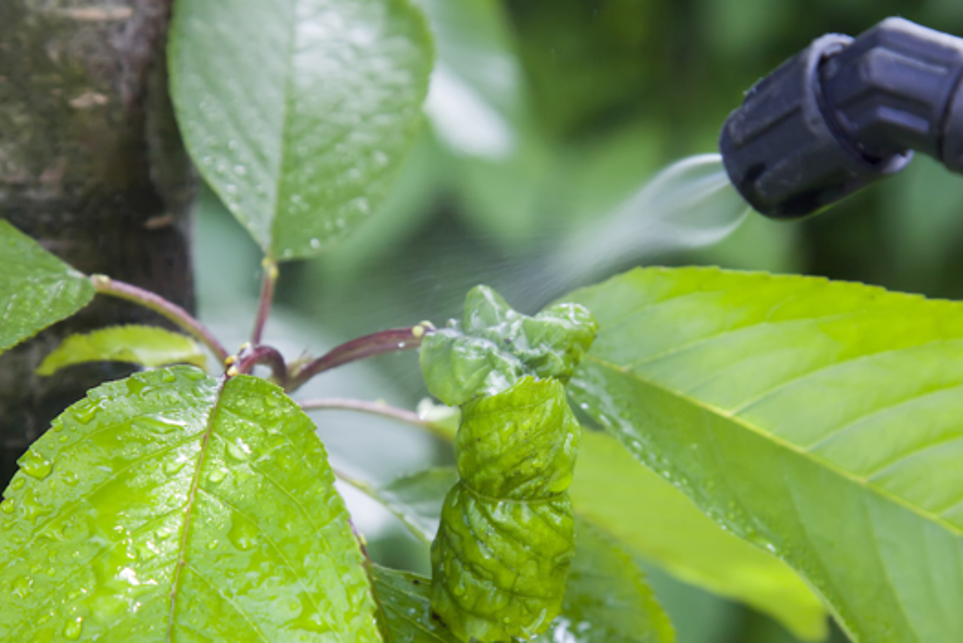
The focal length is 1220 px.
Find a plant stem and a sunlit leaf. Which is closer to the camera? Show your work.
Plant stem: at (376, 413), depth ≈ 25.0 cm
Sunlit leaf: at (125, 348), depth ≈ 22.3 cm
Comparison: 22.3 < 25.0
Closer: sunlit leaf
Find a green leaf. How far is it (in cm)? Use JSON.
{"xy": [502, 347], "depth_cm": 19.0}
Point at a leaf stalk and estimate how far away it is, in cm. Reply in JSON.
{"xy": [162, 310], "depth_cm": 22.5}
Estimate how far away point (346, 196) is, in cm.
25.4
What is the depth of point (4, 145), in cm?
22.7
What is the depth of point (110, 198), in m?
0.24
